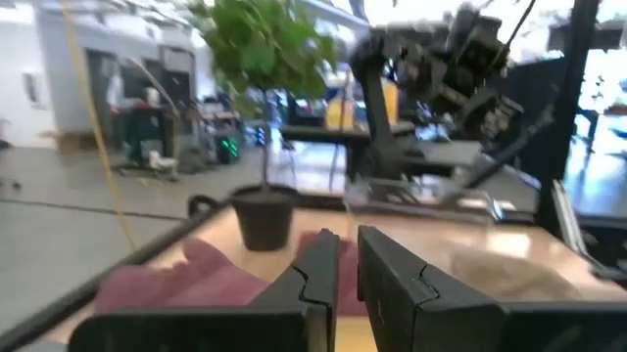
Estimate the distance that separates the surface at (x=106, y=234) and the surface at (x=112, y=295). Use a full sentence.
The direct distance between the surface at (x=106, y=234) and the surface at (x=112, y=295) works out to 110.4 in.

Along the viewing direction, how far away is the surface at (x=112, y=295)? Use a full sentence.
The camera is separated from the surface at (x=112, y=295) by 15.4 in.

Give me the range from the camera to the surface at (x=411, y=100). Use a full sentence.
In this image, the depth of the surface at (x=411, y=100) is roughly 18.0 in.

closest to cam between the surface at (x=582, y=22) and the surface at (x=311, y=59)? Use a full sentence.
Between the surface at (x=582, y=22) and the surface at (x=311, y=59), the one more in the foreground is the surface at (x=311, y=59).

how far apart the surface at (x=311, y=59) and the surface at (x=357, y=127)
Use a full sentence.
The actual distance between the surface at (x=311, y=59) and the surface at (x=357, y=127) is close to 33.3 in.

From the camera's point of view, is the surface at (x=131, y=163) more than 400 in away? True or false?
false

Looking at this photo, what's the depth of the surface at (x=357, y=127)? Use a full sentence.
Relative to the camera, the surface at (x=357, y=127) sits at a depth of 53.0 in.

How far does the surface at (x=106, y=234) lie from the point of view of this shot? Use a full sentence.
The camera is separated from the surface at (x=106, y=234) by 106.5 in.

